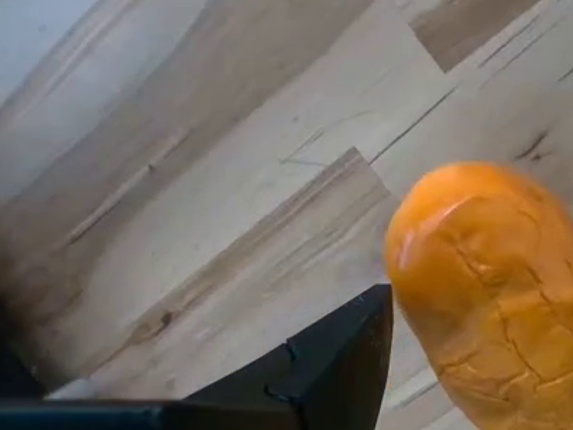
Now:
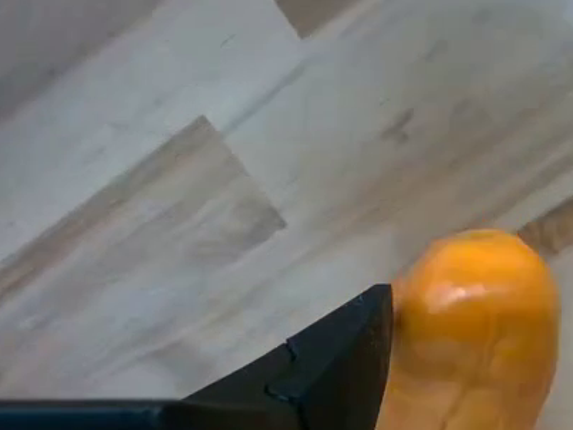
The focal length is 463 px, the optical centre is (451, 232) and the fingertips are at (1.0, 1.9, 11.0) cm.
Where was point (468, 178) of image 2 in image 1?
out of view
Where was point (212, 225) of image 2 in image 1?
[358, 246]
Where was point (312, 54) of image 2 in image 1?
[453, 86]
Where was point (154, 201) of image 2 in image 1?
[309, 224]
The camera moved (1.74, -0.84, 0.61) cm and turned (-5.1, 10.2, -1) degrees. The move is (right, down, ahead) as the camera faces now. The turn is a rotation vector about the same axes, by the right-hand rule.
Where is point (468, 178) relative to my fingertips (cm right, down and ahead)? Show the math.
In image 1: out of view, so can't triangulate
Depth by eye ~ 15.5 cm
Right of the camera = (x - centre x) * depth / focal length = (468 - 451) * 15.5 / 463 = 0.6 cm
Down from the camera = (y - centre y) * depth / focal length = (178 - 232) * 15.5 / 463 = -1.8 cm
Offset = (right, down, depth) - fingertips = (0.6, -1.8, 15.5) - (1.0, 1.9, 11.0) = (-0.4, -3.7, 4.5) cm
Between the fingers? no
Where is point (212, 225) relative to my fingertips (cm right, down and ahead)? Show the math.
In image 1: (358, 246)
Lens distortion: small
Without the rotation = (358, 246) rotated by (5.1, -10.2, 1) degrees = (268, 202)
Disparity in x = 268 - 212 = 56 px
Pixels from centre = 268 - 451 = -183 px
Depth = (focal length * move right - pixels from centre * move ahead) / disparity = (463 * 1.74 - (-183) * 0.61) / 56 = (805.62 - (-111.63)) / 56 = 917.25 / 56 = 16.4 cm
Right of the camera = (x - centre x) * depth / focal length = (212 - 451) * 16.4 / 463 = -8.5 cm
Down from the camera = (y - centre y) * depth / focal length = (225 - 232) * 16.4 / 463 = -0.2 cm
Offset = (right, down, depth) - fingertips = (-8.5, -0.2, 16.4) - (1.0, 1.9, 11.0) = (-9.5, -2.1, 5.4) cm
Between the fingers? no
